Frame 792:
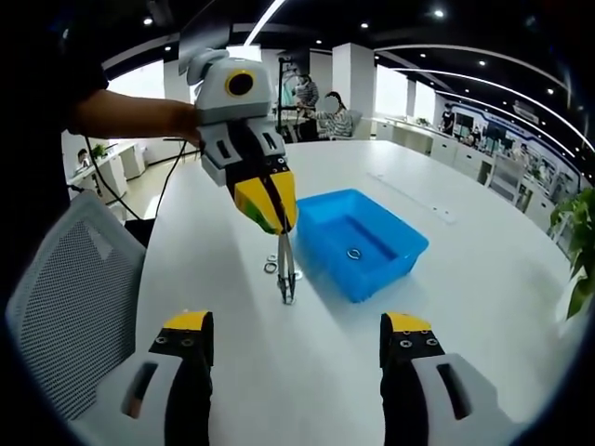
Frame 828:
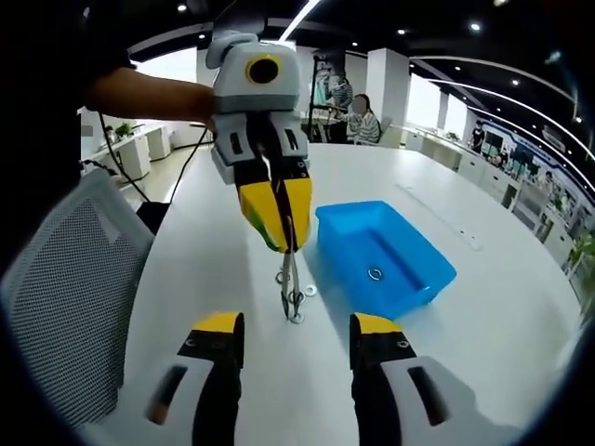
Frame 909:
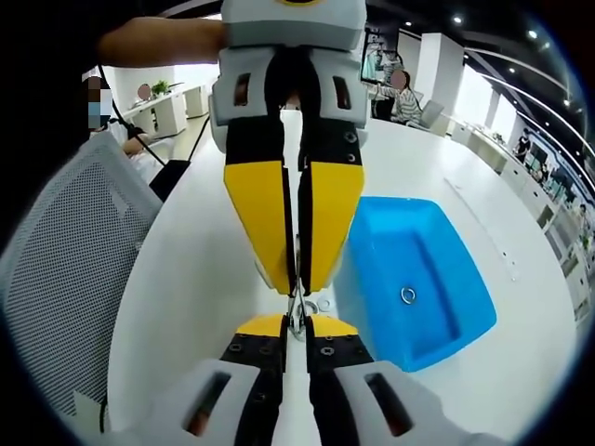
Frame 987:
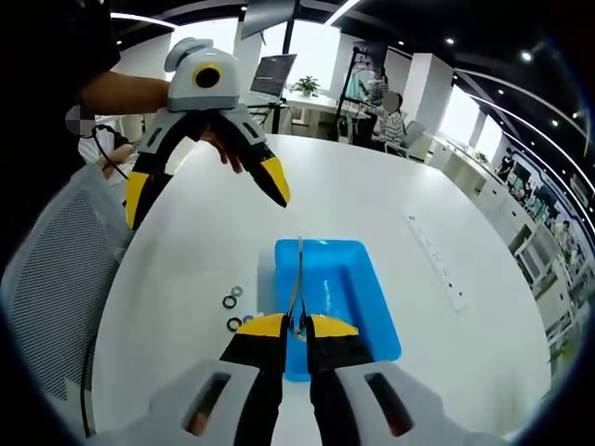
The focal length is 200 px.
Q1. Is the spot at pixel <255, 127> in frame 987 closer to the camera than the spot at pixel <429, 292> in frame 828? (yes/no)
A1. no

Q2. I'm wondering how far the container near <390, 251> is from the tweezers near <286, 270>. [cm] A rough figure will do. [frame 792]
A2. 17 cm

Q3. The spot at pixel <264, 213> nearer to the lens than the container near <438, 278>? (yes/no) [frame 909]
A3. yes

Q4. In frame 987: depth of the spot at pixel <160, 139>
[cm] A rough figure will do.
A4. 13 cm

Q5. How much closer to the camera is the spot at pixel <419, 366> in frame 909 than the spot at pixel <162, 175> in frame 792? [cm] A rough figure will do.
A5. 271 cm

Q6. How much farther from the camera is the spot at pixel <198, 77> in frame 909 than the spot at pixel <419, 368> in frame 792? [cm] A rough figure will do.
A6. 278 cm

